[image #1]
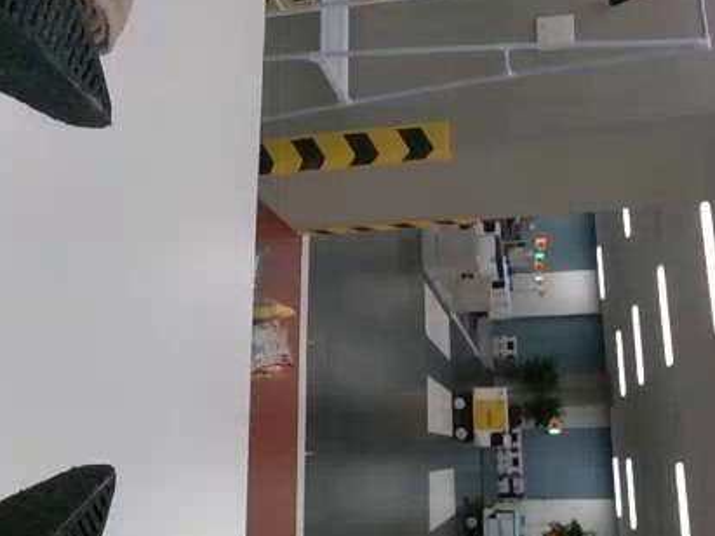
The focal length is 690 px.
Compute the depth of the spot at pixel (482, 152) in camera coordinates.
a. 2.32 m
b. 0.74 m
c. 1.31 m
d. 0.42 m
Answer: a.
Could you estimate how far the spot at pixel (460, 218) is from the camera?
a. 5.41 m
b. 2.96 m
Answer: b.
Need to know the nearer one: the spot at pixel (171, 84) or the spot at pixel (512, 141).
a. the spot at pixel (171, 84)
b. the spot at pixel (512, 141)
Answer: a.
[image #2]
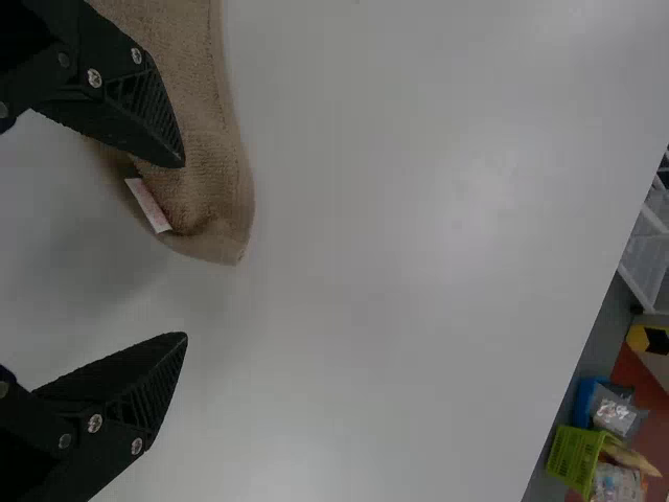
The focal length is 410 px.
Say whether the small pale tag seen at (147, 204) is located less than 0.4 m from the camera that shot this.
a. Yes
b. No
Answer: a.
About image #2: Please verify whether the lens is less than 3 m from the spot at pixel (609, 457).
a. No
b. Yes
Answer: b.
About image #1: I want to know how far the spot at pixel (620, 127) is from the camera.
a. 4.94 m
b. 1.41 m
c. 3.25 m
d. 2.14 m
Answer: d.
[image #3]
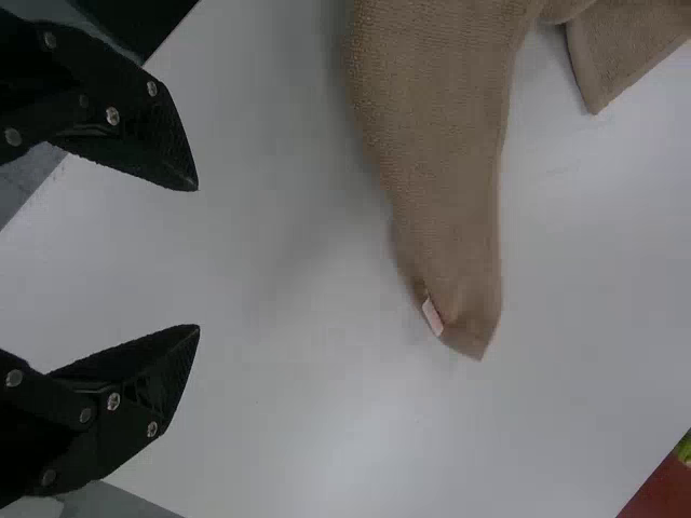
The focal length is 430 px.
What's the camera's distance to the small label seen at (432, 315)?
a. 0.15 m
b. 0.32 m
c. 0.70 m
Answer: b.
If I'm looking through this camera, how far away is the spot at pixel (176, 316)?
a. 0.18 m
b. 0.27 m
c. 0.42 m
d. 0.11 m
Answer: b.
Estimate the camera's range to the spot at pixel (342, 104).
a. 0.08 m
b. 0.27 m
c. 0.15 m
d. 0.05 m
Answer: b.
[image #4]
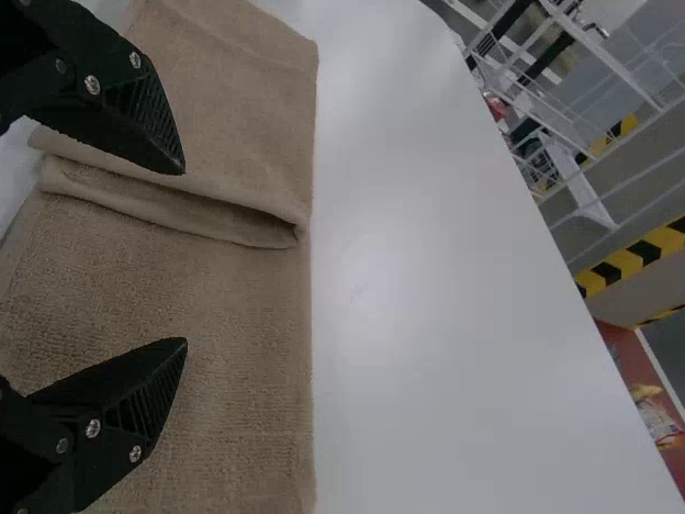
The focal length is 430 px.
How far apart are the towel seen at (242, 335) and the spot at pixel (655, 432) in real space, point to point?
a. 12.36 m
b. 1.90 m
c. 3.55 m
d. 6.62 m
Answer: b.
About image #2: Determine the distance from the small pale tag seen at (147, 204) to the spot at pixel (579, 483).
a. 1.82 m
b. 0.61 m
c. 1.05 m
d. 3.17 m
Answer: a.
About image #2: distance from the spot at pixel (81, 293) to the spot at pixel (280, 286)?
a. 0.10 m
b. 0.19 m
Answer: a.
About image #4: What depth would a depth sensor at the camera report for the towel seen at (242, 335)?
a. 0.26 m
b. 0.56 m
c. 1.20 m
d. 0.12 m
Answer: a.
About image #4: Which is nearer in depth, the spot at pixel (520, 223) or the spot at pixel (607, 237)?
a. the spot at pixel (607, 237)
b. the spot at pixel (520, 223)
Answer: b.
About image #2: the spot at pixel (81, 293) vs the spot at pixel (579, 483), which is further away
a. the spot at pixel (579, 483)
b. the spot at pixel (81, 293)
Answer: a.
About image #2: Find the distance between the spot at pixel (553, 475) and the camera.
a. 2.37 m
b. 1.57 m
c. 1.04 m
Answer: b.
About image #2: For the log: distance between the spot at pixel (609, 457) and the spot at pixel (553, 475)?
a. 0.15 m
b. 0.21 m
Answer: b.
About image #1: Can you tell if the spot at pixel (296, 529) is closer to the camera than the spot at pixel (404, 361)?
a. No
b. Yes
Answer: b.
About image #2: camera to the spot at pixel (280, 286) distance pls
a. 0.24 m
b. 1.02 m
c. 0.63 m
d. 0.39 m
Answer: a.
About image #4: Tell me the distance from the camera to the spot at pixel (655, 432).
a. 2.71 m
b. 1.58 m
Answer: b.
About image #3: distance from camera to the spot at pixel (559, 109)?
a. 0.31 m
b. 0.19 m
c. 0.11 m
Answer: a.
